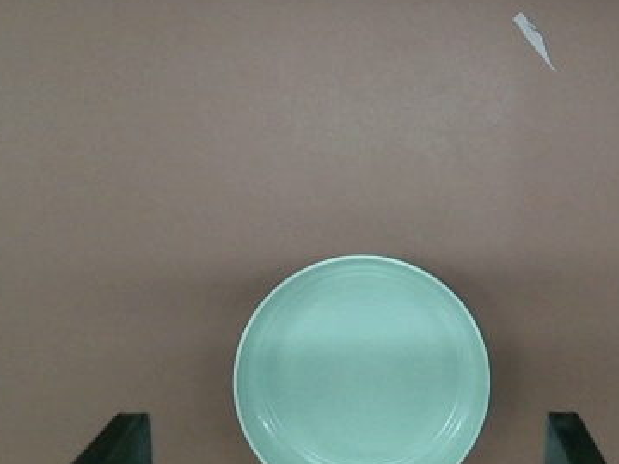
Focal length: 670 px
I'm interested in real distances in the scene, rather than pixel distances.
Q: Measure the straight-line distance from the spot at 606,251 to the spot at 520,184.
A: roughly 8.9 cm
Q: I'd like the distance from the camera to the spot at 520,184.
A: roughly 52.5 cm
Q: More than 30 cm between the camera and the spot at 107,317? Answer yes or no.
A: yes
